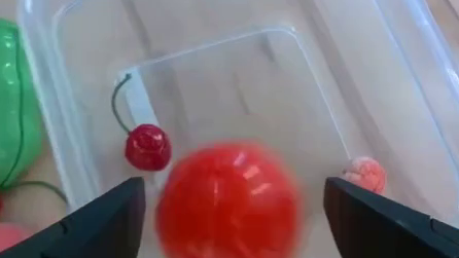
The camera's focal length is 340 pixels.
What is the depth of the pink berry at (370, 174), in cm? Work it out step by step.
True size ≈ 2.3 cm
Edge pixels: (351, 165), (385, 182)
Apparent size = √((385 - 351)² + (182 - 165)²) = 38 px
Depth = focal length × true size / apparent size = 340 × 2.3 / 38 = 20.6 cm
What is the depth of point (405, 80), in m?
0.220
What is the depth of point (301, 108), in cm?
20.6
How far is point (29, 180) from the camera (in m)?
0.178
